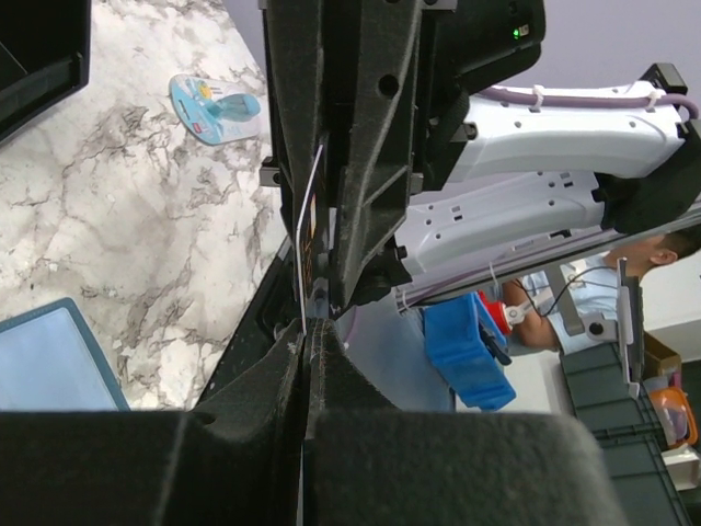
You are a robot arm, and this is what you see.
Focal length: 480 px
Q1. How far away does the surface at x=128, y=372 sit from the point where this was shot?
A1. about 0.332 m

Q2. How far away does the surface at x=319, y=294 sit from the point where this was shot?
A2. about 0.160 m

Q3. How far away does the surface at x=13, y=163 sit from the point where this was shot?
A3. about 0.302 m

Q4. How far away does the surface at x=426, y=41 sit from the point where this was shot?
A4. about 0.205 m

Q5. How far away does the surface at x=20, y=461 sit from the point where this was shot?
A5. about 0.030 m

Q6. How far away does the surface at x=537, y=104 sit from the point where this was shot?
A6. about 0.350 m

